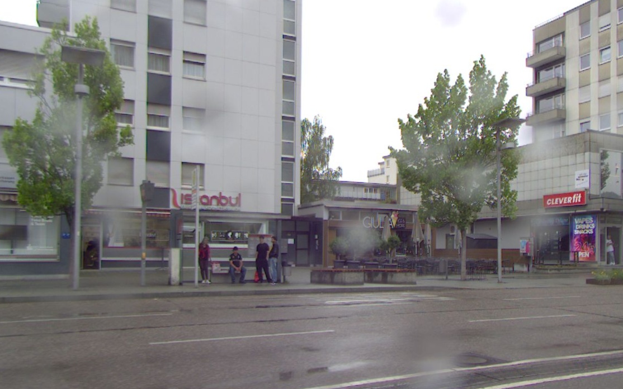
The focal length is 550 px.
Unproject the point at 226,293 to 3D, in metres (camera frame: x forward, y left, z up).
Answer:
(14.52, 2.25, -2.53)

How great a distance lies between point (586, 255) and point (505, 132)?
13853 millimetres

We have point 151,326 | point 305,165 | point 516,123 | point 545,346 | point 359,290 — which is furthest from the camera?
point 305,165

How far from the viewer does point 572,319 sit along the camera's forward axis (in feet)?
33.1

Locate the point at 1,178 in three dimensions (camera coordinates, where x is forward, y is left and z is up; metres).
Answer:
(20.90, 11.33, 0.52)

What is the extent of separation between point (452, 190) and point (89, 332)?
59.7 ft

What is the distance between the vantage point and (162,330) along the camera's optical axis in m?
8.77

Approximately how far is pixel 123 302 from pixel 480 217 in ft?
110

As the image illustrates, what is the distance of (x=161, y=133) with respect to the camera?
28.5 metres

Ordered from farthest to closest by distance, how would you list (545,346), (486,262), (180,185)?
(486,262), (180,185), (545,346)

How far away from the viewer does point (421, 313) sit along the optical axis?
10702 millimetres

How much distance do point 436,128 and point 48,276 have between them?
54.3ft

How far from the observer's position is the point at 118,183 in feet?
89.9

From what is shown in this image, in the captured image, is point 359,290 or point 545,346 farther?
point 359,290

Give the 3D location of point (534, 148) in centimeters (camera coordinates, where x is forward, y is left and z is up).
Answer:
(3588, -1470, 286)

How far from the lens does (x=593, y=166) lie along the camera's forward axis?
32415 millimetres

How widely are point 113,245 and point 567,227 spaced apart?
26.7 meters

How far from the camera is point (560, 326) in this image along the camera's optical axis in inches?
358

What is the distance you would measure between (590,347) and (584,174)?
2805cm

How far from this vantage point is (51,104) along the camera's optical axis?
700 inches

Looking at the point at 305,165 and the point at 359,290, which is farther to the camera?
the point at 305,165

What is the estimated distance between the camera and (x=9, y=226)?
69.9ft

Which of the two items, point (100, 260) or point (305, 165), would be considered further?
point (305, 165)
